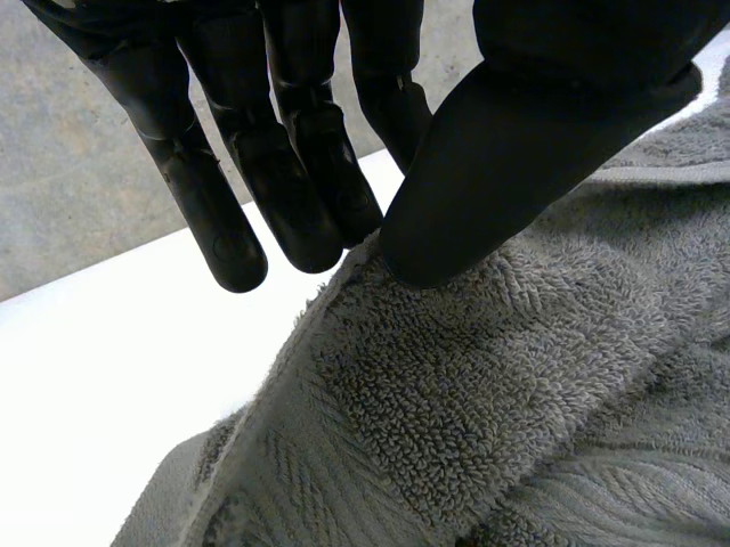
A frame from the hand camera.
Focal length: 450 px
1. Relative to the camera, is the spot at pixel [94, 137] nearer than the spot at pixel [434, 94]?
Yes.
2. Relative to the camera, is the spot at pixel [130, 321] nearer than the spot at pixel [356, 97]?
Yes.
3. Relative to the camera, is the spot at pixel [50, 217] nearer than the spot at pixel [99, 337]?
No.
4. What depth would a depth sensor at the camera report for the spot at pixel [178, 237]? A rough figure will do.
58 centimetres.
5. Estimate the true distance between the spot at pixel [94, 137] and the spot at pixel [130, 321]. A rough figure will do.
28 centimetres.
